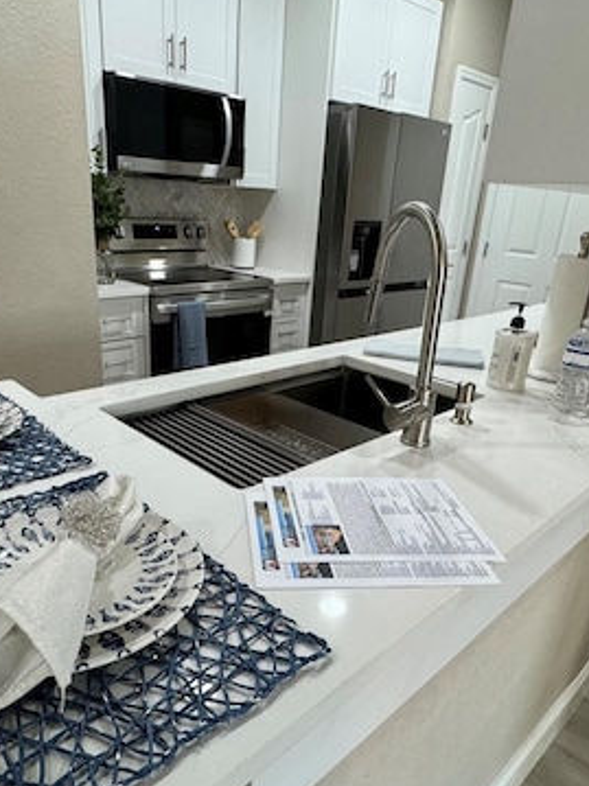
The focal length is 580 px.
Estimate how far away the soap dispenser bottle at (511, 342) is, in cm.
139.3
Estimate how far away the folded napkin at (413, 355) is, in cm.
162.7
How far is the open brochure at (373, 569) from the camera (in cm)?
76.3
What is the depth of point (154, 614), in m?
0.538
